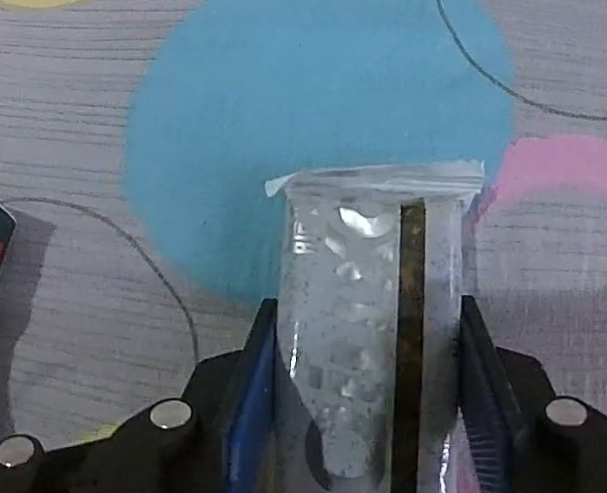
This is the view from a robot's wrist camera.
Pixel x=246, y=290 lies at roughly 5 in from the camera.
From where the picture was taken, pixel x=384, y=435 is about 4 in away.
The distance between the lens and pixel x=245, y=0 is 6 in.
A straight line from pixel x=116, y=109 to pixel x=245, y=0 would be 2 in long.
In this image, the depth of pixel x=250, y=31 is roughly 5 in.
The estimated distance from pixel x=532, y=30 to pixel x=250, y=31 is 3 in.
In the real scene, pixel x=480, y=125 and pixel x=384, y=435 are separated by 3 in, point to point.
